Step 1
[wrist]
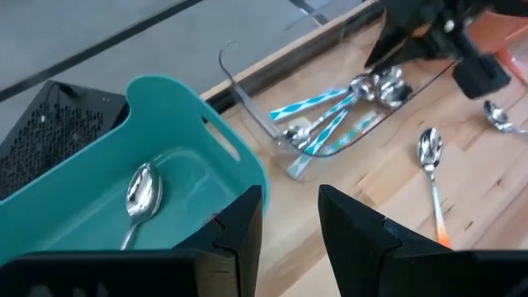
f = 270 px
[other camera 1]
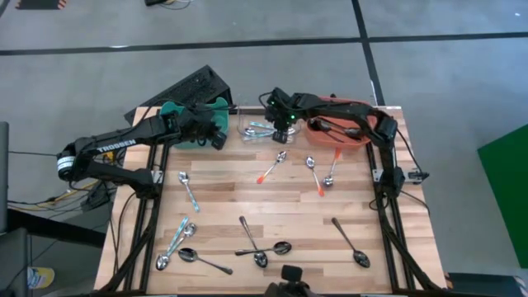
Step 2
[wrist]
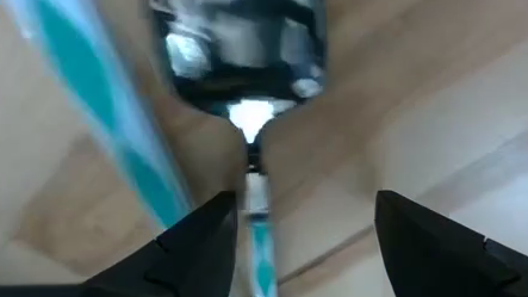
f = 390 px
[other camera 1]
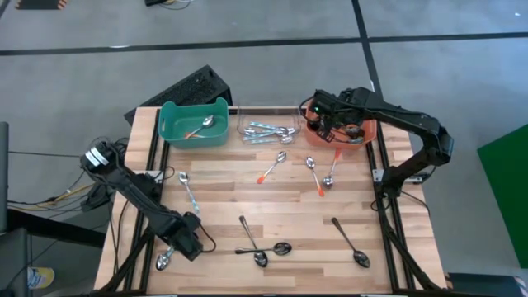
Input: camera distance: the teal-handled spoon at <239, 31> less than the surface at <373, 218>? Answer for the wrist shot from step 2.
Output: yes
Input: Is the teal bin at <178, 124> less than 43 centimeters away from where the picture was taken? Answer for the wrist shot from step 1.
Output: yes
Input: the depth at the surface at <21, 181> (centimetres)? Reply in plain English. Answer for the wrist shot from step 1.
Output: 60.4 centimeters or so.
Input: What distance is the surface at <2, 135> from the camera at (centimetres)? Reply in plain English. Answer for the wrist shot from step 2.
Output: 9.9 centimeters, roughly.
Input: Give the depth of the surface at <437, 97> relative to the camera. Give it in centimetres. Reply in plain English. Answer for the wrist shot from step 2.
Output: The surface at <437, 97> sits about 9.3 centimeters away.
